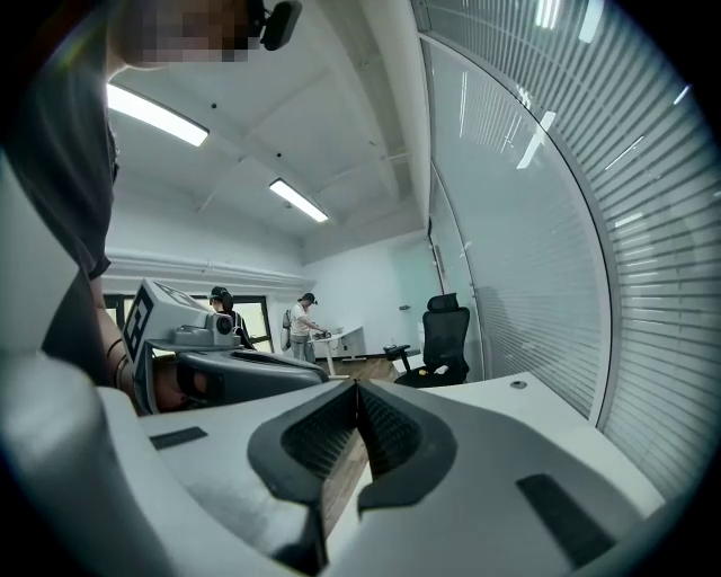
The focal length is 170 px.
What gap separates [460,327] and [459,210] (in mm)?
955

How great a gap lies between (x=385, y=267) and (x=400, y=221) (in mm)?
1035

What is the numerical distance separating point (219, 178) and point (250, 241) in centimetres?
128.5

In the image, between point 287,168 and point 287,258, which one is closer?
point 287,168

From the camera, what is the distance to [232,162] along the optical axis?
1.57 m

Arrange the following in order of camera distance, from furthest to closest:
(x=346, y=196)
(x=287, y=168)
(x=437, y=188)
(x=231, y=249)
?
(x=346, y=196) > (x=231, y=249) > (x=287, y=168) > (x=437, y=188)

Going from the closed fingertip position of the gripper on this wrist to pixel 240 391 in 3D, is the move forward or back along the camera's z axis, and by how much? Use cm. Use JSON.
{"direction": "back", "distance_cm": 1.9}

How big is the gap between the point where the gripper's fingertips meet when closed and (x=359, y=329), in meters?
3.54

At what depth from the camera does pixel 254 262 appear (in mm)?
2836

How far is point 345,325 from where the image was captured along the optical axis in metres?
3.68

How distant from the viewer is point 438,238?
6.924 feet

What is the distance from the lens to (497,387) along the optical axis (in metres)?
0.50

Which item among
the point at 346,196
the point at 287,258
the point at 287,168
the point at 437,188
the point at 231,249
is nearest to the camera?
the point at 437,188

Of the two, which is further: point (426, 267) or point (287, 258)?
point (287, 258)

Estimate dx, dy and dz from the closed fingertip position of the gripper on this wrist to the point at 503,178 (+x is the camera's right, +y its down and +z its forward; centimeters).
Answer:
(54.5, -49.3, 36.0)

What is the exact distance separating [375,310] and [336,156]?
2.83 m

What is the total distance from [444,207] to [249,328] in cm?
357.1

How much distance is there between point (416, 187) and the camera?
8.676 feet

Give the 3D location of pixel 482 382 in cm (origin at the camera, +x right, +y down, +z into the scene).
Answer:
(49.5, 36.5, 56.9)

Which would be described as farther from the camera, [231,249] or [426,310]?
[426,310]

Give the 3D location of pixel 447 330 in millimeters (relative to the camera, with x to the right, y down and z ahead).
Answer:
(784, 338, 1450)

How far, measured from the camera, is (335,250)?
384.1cm

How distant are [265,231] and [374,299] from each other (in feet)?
8.79

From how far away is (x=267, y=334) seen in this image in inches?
126.51

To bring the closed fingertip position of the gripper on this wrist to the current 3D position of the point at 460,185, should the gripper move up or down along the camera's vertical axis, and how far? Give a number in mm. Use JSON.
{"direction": "up", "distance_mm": 760}

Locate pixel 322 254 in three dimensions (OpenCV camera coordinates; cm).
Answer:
(-93.7, -94.7, 395.2)

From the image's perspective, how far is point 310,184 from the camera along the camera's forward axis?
2.57 metres
